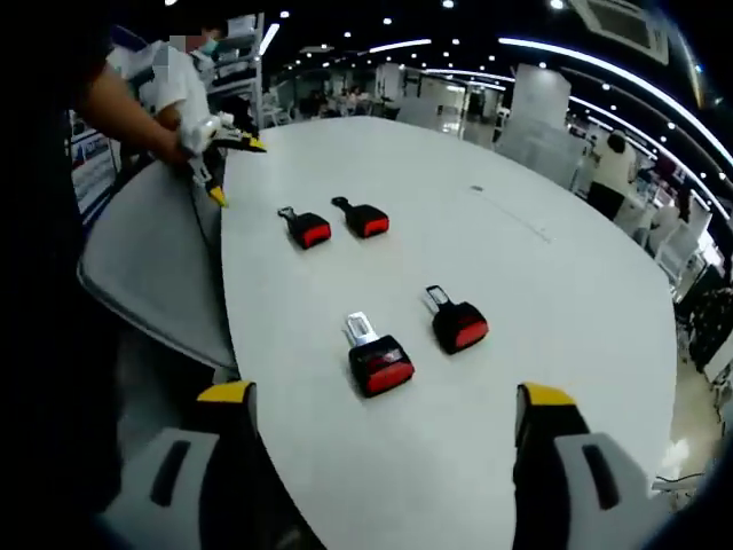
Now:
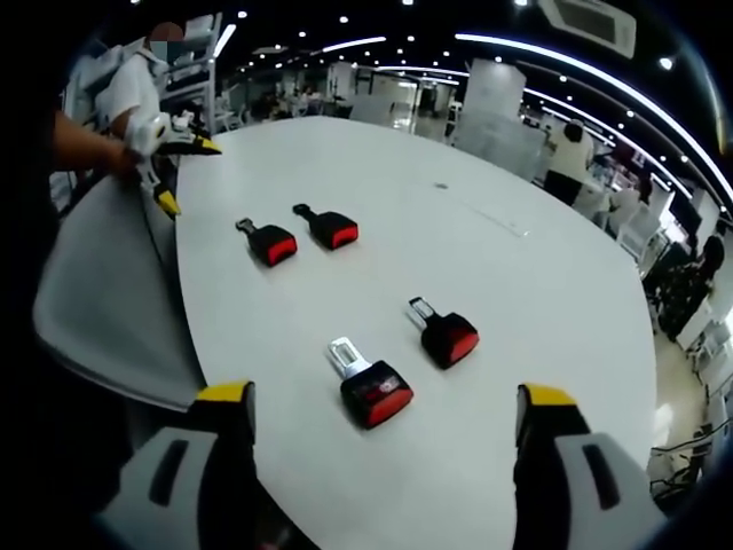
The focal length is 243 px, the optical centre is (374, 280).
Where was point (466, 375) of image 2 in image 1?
[472, 362]
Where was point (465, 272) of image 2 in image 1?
[475, 268]
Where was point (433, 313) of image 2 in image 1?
[447, 301]
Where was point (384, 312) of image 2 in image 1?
[401, 299]
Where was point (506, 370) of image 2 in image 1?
[512, 357]
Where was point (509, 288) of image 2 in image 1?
[515, 284]
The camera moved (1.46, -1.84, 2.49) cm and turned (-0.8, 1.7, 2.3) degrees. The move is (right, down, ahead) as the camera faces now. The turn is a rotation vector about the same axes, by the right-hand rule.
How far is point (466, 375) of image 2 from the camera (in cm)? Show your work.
In image 1: (472, 362)
Lens distortion: too large to triangulate
Depth ≈ 22.3 cm
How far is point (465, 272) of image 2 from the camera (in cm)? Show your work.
In image 1: (475, 268)
Lens distortion: too large to triangulate
Depth ≈ 34.0 cm
